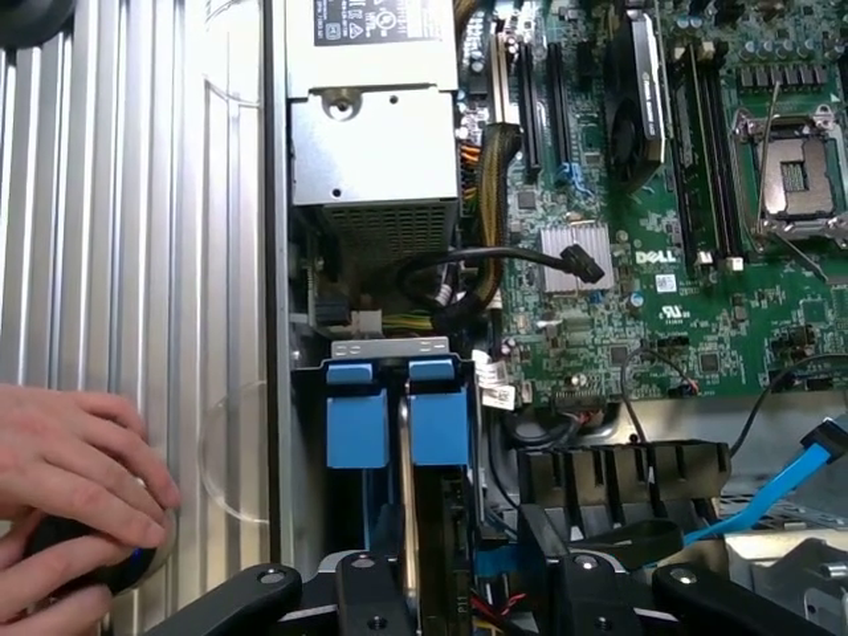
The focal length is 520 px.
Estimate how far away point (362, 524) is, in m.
0.215
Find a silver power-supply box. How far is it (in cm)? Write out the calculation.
Location: (372, 62)
Endpoints: (290, 135), (453, 133)
Span in the image = sqrt((453 - 290)^2 + (135 - 133)^2) = 163 px
Physical span ≈ 6.2 cm
Depth = focal length * physical span / span in the image = 520 * 6.2 / 163 = 19.8 cm
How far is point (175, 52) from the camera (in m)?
0.390
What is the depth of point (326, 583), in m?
0.100
